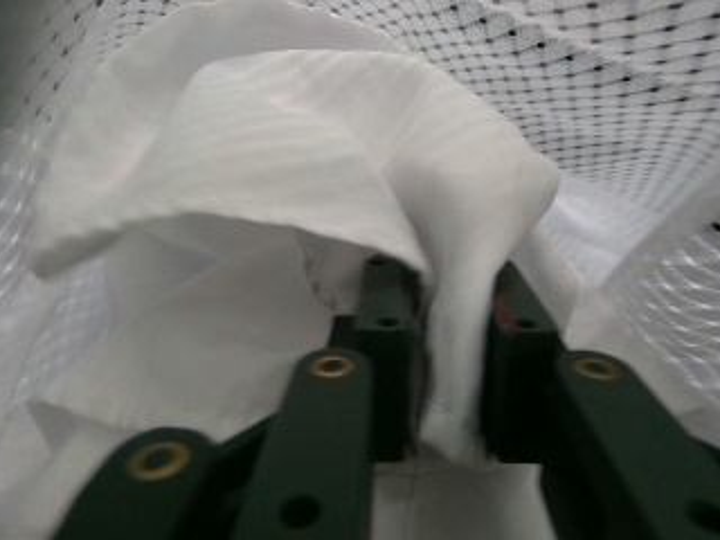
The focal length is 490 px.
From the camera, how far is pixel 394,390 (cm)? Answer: 8 cm from the camera.
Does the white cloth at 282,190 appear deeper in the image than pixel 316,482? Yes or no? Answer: Yes.
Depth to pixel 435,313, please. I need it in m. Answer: That's 0.09 m.
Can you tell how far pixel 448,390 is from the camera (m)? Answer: Roughly 0.08 m from the viewpoint.
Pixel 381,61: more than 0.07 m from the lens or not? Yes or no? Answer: Yes.
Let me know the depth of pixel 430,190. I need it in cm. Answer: Looks like 10 cm.
